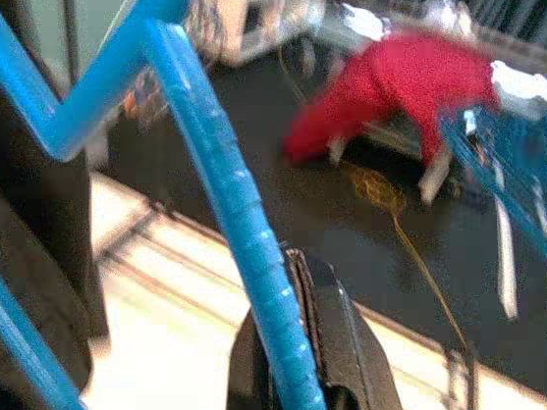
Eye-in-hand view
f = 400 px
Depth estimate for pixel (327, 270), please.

Maybe 8.7 centimeters.

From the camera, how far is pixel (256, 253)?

Depth: 6.0 centimeters.

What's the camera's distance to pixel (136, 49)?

It's roughly 6.2 centimeters from the lens.

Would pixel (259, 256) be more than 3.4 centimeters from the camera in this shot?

yes

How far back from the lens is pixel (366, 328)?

Looks like 8.1 centimeters.

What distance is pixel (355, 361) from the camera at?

Around 7.1 centimeters.

